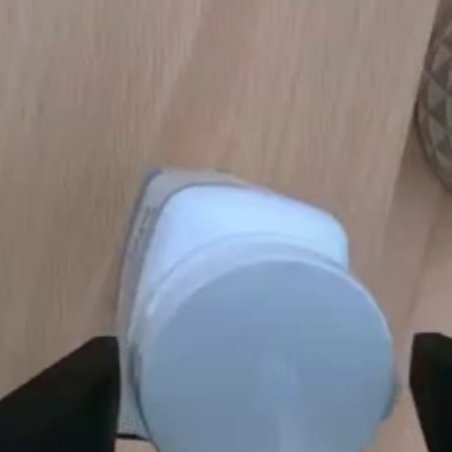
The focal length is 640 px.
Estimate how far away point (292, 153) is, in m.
0.172
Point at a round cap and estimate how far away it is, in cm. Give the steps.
Location: (265, 351)
Edge pixels: (138, 390), (391, 363)
Span in pixels = sqrt((391 - 138)^2 + (390 - 363)^2) = 254 px
Actual span ≈ 3.8 cm
Distance = focal length * actual span / span in pixels = 640 * 3.8 / 254 = 9.6 cm
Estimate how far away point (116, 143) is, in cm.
16.4
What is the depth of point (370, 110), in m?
0.172
